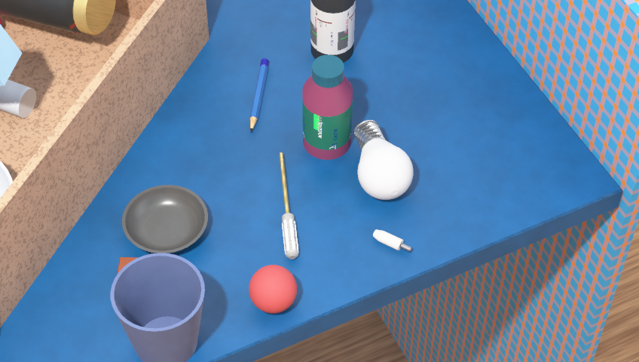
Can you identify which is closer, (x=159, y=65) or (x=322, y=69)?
(x=322, y=69)

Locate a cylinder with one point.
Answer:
(17, 99)

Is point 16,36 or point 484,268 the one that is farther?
point 484,268

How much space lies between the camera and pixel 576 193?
1.254 m

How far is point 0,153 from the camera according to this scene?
127.9 centimetres

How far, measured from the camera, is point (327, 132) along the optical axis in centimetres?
124.7

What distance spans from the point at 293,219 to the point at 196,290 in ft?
0.488

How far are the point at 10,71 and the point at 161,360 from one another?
30.4cm

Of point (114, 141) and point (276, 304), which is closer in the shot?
point (276, 304)

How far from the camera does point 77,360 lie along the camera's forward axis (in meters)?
1.136

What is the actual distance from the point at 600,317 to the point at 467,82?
0.306 meters

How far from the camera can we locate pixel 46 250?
1.190 metres

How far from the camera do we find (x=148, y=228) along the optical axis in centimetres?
122.1

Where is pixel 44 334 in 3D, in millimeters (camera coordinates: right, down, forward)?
(-243, 135, 1152)

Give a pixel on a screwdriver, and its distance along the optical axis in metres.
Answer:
[288, 220], 1.217 metres

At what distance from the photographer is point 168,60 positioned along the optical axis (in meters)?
1.302

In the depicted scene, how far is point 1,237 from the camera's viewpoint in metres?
1.103

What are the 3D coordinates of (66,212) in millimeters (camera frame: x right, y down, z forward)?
(-233, 29, 1203)

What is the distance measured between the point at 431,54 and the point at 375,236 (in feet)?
0.823
